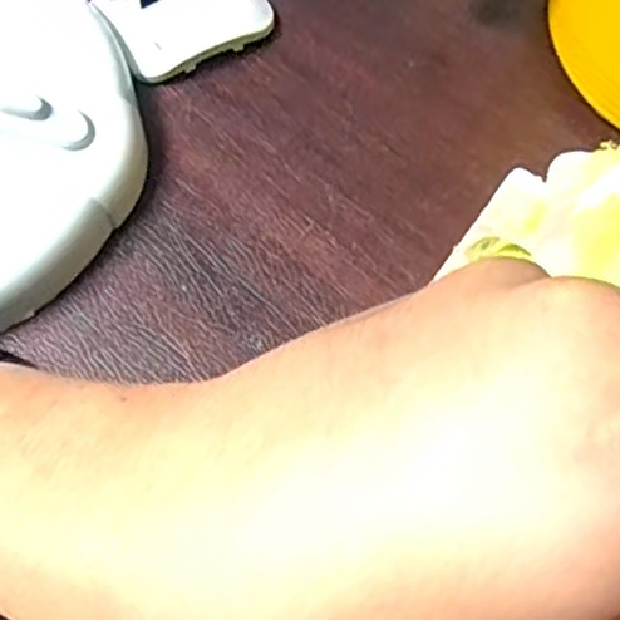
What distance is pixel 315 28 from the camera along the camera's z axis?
39.2 cm

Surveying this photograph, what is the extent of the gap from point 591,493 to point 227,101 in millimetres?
308

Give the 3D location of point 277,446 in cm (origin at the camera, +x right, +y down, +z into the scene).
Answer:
(-0.5, 2.1, 12.5)

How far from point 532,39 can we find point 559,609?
345mm

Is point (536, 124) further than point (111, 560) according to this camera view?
Yes

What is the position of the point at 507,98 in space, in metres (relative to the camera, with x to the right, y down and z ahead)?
(0.092, -0.098, 0.390)

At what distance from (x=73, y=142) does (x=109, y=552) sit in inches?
9.25

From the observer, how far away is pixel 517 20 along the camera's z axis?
404 millimetres

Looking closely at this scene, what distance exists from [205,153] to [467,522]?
0.284 metres

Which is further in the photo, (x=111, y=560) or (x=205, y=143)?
(x=205, y=143)

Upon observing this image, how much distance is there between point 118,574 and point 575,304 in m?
0.081

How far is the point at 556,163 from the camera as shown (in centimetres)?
36.1

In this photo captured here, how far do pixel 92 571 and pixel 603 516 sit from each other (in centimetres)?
7.9

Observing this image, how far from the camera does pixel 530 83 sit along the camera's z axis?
0.391 meters

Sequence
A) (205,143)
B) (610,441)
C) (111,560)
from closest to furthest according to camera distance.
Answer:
(610,441)
(111,560)
(205,143)

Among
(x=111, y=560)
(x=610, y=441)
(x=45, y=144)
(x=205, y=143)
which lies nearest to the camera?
(x=610, y=441)

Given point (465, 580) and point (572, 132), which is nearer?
point (465, 580)

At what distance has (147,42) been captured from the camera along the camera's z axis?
37.7 centimetres

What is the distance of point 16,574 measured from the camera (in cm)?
13.7

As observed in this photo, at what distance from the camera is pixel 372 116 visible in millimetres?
381

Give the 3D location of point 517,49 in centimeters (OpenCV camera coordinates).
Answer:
(9.8, -12.3, 39.8)

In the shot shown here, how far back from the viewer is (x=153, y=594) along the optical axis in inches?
4.93

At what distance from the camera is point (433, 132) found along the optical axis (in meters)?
0.381
